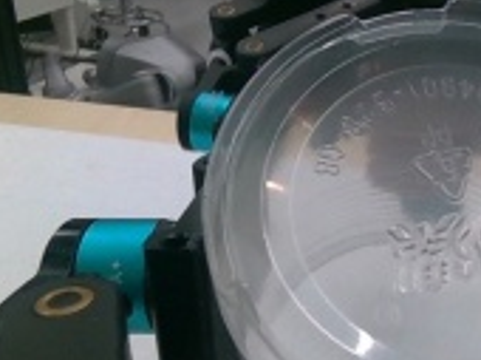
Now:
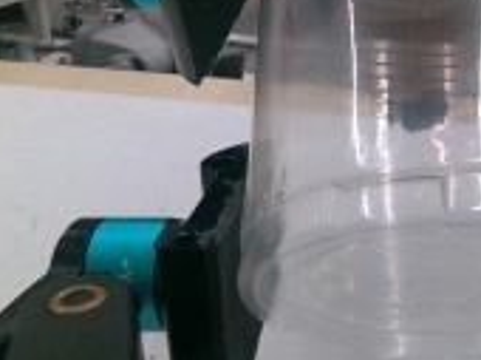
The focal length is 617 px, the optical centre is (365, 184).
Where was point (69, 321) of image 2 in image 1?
on the gripper
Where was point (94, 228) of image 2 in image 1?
on the gripper
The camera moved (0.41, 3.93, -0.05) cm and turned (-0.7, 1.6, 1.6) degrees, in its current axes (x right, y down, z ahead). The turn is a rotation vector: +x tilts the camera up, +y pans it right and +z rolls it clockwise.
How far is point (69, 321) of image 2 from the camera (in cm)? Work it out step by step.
Same point in image 1: it moves with the camera, so can't triangulate
Depth ≈ 6.9 cm
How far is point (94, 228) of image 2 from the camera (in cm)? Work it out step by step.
Same point in image 1: it moves with the camera, so can't triangulate
Depth ≈ 9.3 cm
